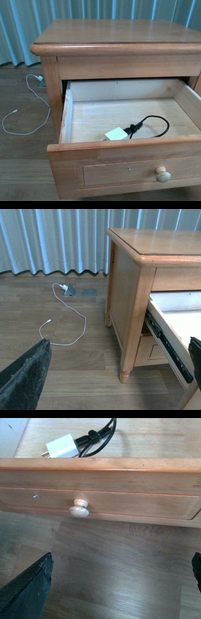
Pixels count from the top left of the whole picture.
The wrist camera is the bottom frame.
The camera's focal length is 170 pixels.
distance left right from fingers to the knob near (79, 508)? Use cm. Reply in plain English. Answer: The arm's lateral step to align the jaws with the knob near (79, 508) is 3.9 centimeters left.
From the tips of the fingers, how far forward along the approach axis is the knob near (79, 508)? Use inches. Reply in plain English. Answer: Counting only the direction the gripper points, the knob near (79, 508) is ahead of the jaw tips by 4.3 inches.
